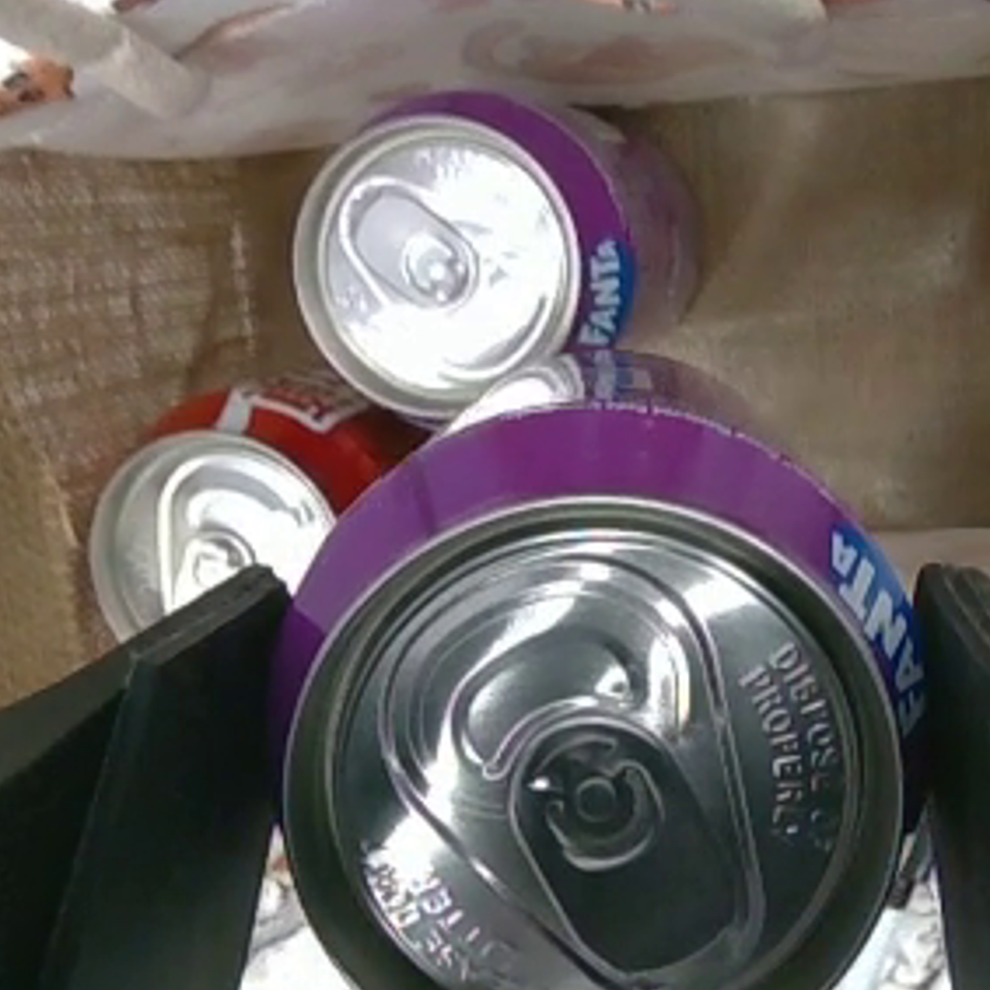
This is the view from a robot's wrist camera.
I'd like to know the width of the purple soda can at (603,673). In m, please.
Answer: roughly 0.061 metres
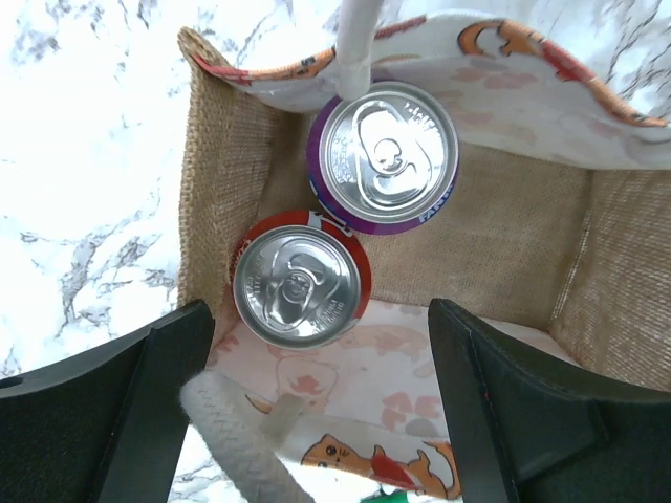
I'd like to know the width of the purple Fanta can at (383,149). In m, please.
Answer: roughly 0.061 metres
